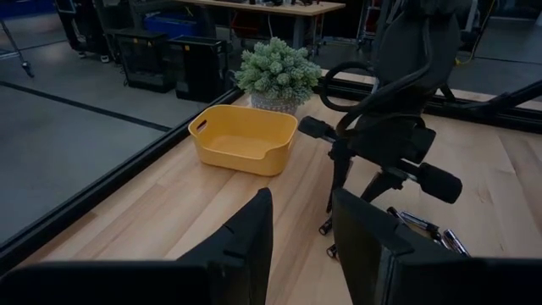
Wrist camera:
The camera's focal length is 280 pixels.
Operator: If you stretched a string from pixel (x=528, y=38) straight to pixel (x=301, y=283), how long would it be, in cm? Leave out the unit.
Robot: 574.5
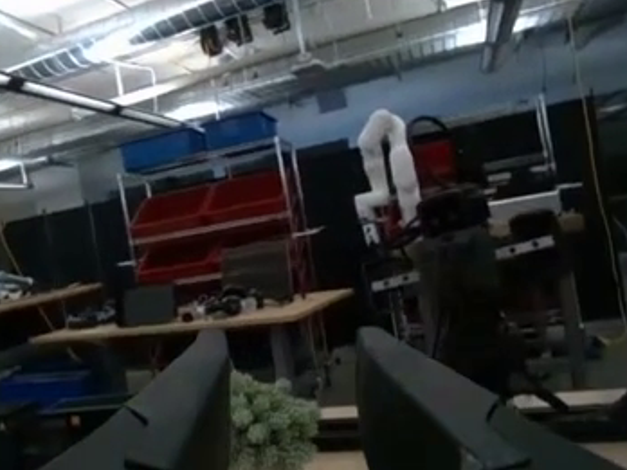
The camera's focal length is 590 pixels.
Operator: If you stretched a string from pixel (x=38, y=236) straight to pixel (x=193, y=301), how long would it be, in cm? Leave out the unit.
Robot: 213.6
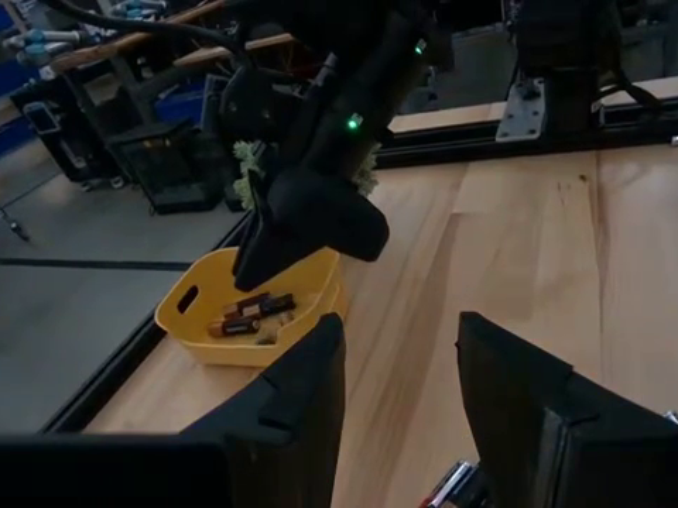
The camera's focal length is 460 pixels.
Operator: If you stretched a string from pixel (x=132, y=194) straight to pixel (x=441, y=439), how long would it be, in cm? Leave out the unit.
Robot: 373.1
